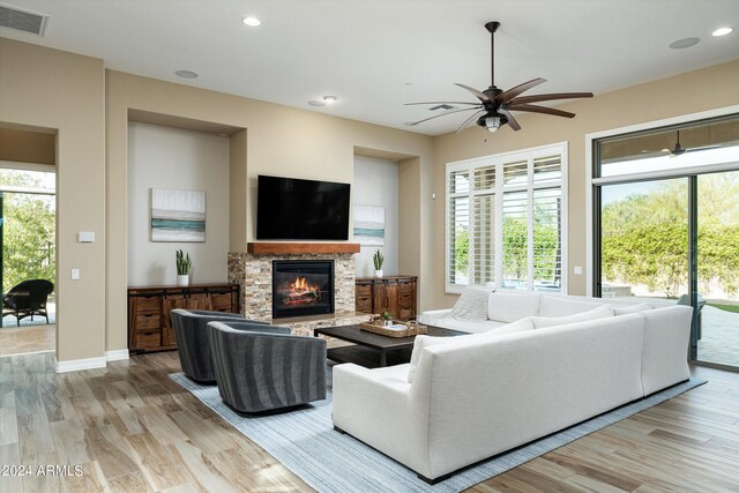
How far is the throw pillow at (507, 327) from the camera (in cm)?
345.9
